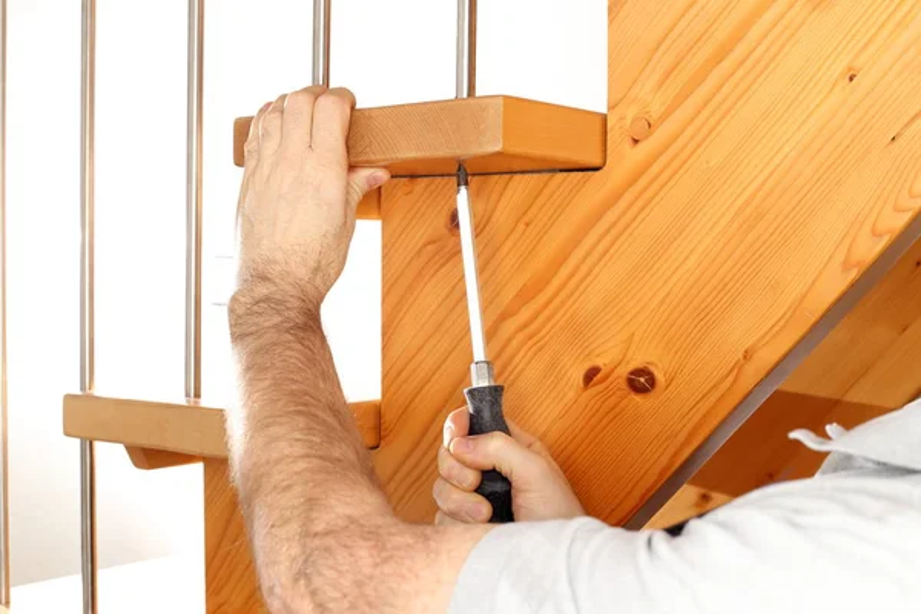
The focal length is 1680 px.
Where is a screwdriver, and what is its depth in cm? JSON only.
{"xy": [479, 367], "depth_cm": 125.7}
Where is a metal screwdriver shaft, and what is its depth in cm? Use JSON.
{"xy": [472, 286], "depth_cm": 125.5}
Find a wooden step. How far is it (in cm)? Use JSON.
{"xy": [467, 137], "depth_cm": 118.6}
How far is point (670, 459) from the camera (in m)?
1.237
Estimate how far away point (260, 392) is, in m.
1.246
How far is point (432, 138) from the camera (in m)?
1.217
